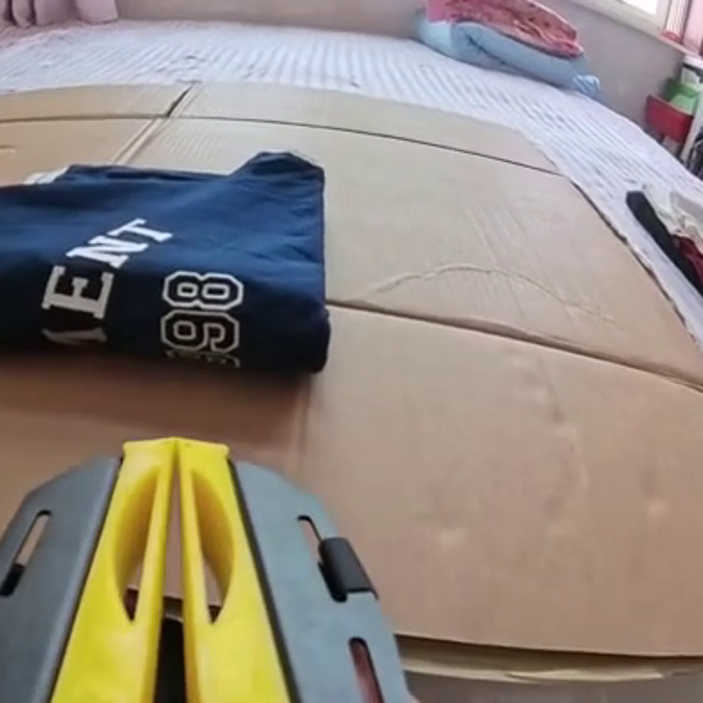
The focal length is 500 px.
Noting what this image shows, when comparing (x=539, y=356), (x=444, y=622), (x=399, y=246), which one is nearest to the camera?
(x=444, y=622)

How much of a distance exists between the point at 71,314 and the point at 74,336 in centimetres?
1.4

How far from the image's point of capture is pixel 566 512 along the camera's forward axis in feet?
0.908

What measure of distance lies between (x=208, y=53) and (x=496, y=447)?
1.289 meters

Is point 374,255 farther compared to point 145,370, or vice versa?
point 374,255

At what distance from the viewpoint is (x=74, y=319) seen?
0.251 metres

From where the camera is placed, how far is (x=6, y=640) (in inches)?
2.01

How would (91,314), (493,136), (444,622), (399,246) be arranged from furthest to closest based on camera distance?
(493,136) > (399,246) > (91,314) > (444,622)

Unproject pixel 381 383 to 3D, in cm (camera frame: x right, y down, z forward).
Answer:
(1.8, 1.8, 31.2)

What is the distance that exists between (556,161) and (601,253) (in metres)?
0.316

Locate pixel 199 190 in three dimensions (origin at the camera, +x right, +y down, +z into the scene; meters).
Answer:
(-0.110, -0.128, 0.375)

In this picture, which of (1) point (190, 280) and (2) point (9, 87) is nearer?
(1) point (190, 280)

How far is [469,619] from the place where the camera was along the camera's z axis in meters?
0.212

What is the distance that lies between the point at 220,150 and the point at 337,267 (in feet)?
0.898

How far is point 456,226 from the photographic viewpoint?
0.514 meters

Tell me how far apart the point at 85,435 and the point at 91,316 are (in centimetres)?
6.7

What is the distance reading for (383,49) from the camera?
5.045 feet

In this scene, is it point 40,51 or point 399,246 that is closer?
point 399,246

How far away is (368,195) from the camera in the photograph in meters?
0.525

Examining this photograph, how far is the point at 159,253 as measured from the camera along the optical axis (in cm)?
28.1

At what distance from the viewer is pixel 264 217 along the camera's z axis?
1.211 feet

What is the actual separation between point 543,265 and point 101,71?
1.015m

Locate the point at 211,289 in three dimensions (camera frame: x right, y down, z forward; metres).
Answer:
(-0.073, -0.035, 0.265)
